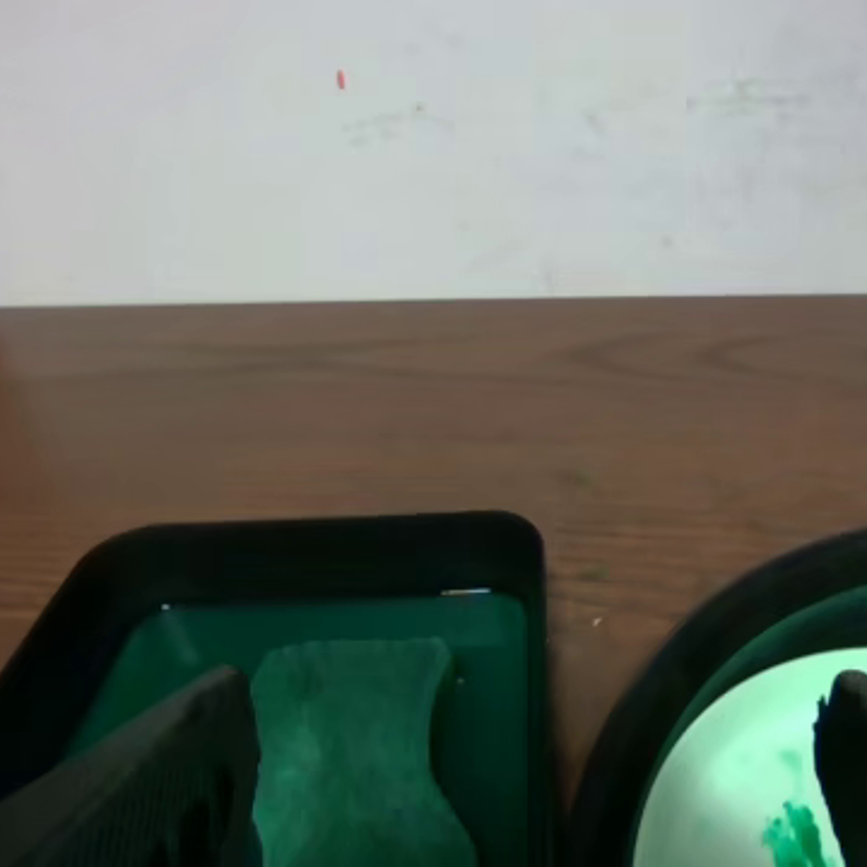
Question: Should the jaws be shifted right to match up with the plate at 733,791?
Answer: Yes.

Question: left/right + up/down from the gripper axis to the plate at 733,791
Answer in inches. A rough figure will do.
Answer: Right: 3 inches, down: 6 inches.

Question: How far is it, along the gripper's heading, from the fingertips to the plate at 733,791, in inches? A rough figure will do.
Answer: Approximately 4 inches.

